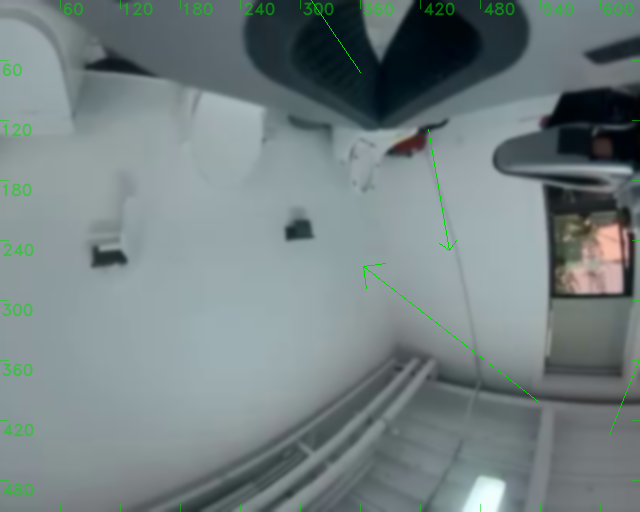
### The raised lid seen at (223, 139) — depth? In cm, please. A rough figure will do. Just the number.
106

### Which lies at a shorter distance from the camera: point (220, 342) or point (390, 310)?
point (220, 342)

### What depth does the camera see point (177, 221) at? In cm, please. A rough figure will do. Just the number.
126

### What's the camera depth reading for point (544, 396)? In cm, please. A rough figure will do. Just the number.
133

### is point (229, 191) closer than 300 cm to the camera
Yes

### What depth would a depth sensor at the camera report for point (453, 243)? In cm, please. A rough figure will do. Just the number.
185

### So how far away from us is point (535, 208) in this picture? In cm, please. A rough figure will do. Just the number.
127

